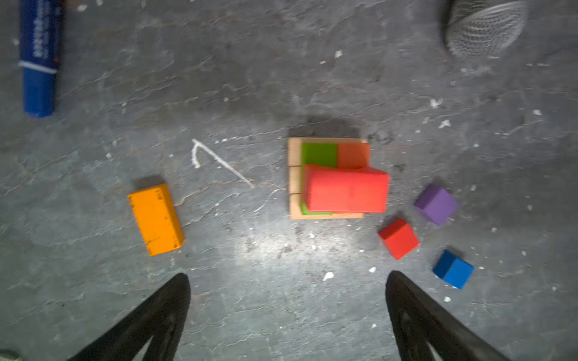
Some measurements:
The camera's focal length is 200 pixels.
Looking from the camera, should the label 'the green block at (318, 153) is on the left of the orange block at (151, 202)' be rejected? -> Yes
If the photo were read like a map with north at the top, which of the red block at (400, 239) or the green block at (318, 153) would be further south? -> The red block
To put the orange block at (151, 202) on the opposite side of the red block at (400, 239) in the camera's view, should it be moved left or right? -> Right
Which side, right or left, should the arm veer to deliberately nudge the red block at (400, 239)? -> Right
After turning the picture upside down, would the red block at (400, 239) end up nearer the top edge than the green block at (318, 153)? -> Yes
